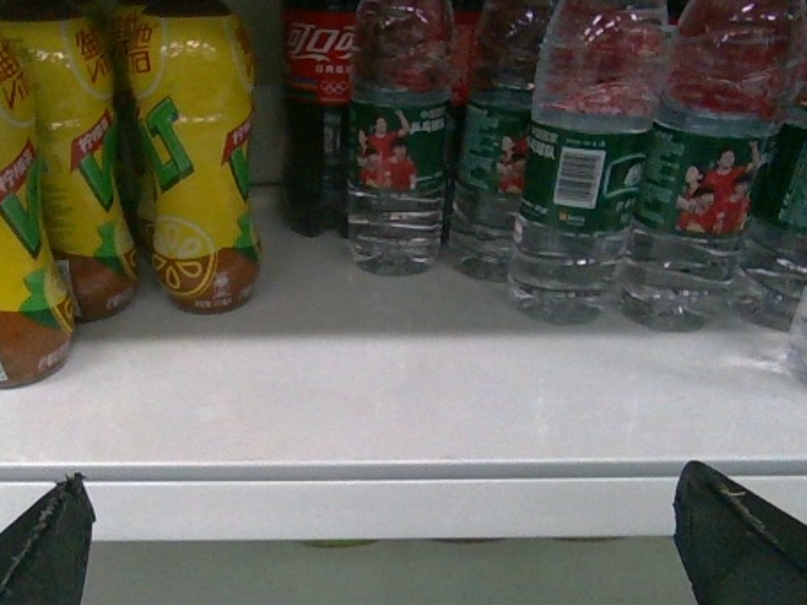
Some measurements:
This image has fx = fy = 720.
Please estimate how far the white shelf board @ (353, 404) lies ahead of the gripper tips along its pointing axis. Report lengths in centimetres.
22.0 centimetres
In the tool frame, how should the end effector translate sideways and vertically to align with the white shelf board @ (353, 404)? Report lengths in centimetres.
right by 1.2 centimetres; down by 13.7 centimetres
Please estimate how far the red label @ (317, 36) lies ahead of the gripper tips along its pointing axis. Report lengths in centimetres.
42.8 centimetres
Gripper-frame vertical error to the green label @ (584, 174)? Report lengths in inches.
down by 1.6 inches
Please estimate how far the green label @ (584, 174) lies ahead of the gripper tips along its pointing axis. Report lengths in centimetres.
29.6 centimetres
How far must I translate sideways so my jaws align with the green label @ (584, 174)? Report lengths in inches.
right by 5.4 inches
